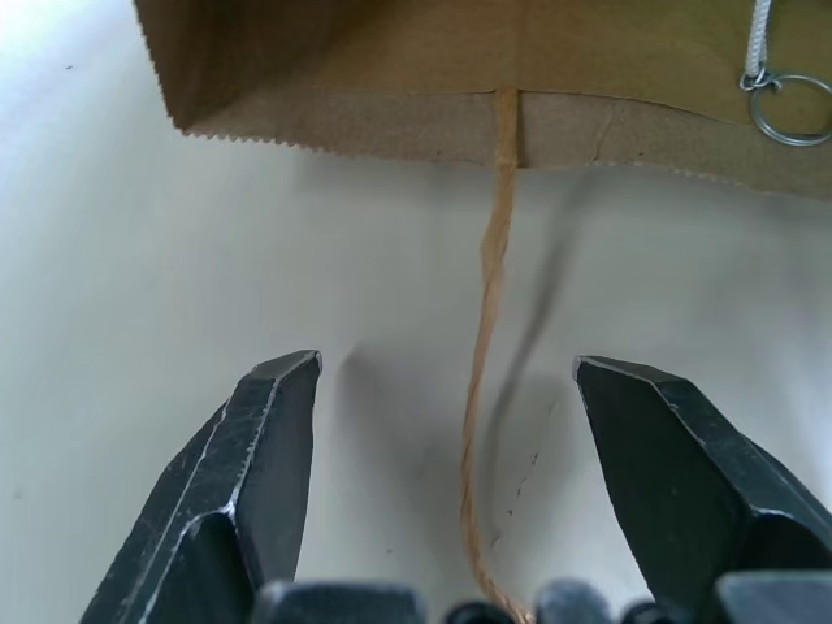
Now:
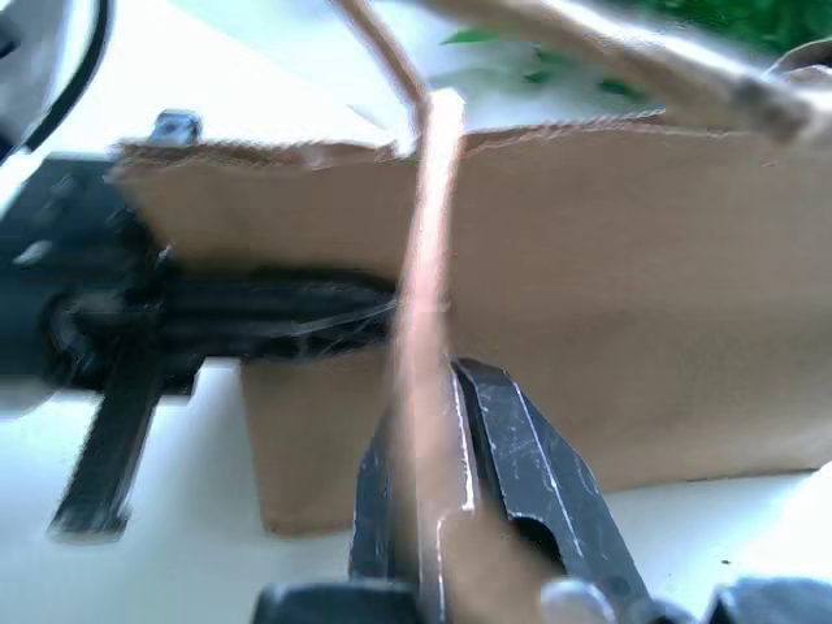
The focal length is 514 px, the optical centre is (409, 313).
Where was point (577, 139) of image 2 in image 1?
moved
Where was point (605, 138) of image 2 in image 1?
moved
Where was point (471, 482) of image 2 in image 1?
moved
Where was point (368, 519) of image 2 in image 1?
on the gripper
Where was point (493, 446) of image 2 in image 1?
moved
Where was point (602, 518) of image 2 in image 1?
on the gripper
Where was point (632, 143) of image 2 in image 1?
moved
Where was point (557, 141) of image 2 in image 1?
moved
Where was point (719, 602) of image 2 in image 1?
on the gripper
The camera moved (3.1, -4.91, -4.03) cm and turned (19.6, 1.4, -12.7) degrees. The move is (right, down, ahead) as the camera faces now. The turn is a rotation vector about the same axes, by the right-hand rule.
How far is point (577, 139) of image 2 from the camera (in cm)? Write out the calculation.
Match in image 1: it moved, so can't triangulate
Depth ~ 8.7 cm
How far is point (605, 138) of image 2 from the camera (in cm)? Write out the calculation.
Match in image 1: it moved, so can't triangulate
Depth ~ 8.7 cm
